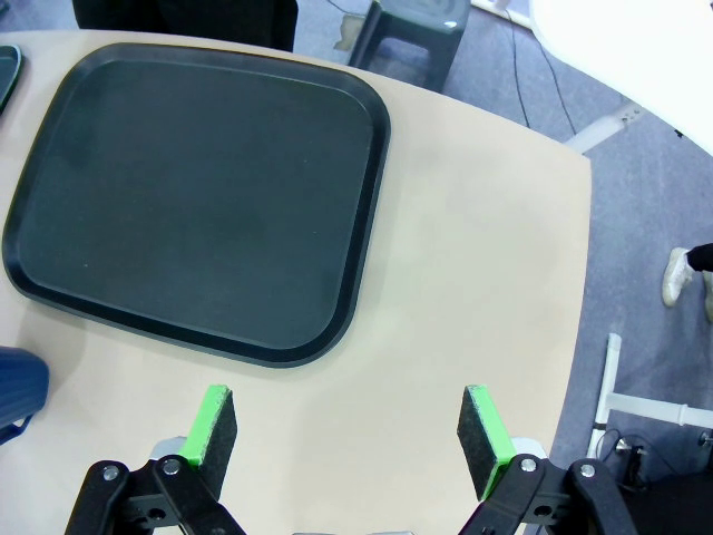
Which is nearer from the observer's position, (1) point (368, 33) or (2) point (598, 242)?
(1) point (368, 33)

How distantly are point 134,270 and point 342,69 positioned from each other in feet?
0.865

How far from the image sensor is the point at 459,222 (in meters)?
0.358

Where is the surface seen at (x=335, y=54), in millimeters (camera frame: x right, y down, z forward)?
(-76, -790, 1284)

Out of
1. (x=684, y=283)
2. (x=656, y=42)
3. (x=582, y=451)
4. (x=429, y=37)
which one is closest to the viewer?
(x=656, y=42)

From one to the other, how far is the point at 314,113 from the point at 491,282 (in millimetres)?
224

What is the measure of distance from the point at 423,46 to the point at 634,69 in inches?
27.20

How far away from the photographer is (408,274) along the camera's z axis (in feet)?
1.132

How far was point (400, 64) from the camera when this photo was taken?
1075 mm

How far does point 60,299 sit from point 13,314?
71 mm

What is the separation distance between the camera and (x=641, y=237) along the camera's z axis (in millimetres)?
1413

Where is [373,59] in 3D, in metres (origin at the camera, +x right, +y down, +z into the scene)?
(0.049, -0.639, 1.072)

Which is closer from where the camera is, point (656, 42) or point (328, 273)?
point (328, 273)

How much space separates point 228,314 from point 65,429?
20.1cm

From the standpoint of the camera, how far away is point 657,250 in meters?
1.421

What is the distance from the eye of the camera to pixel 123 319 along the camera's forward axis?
0.297 m

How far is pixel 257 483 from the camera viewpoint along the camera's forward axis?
305 millimetres

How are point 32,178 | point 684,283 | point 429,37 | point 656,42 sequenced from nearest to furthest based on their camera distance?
point 32,178 < point 656,42 < point 429,37 < point 684,283

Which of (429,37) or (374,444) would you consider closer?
(374,444)

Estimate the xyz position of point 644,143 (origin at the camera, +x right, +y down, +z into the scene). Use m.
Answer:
(1.360, -0.630, 1.489)

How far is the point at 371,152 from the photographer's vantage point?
0.348m

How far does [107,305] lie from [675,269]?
1936 mm

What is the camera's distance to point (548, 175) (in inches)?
14.98
